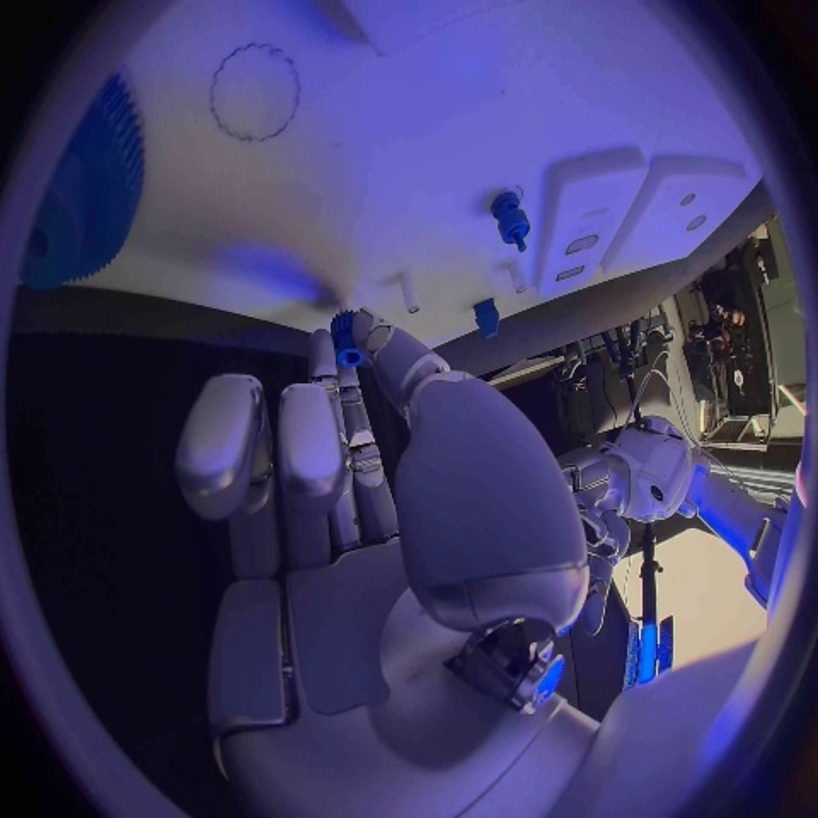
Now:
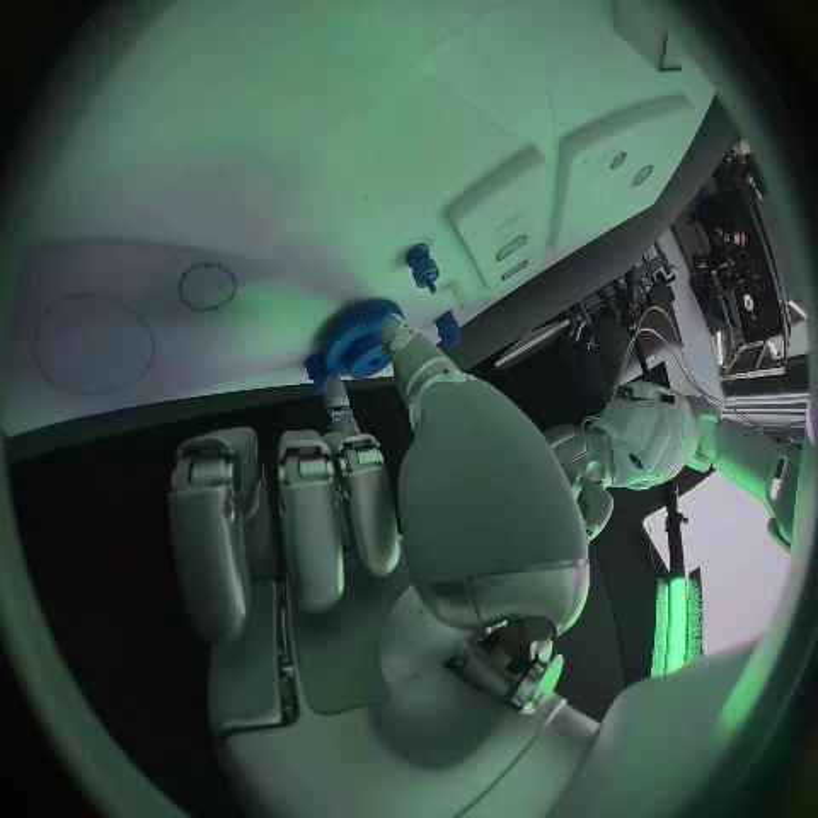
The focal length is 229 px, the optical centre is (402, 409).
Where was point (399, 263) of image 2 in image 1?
[484, 208]
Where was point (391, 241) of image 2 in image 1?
[491, 170]
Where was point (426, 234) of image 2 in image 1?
[523, 184]
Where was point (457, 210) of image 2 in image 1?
[564, 173]
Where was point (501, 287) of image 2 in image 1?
[550, 288]
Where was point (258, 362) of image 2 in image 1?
[272, 274]
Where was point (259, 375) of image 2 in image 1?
[267, 299]
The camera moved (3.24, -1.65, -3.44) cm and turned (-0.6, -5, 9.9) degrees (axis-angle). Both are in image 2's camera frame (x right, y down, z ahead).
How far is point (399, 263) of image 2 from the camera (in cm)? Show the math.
Match in image 1: (484, 208)
Lens distortion: too large to triangulate
Depth ≈ 11.5 cm
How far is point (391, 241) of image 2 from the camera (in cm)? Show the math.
Match in image 1: (491, 170)
Lens distortion: too large to triangulate
Depth ≈ 9.7 cm
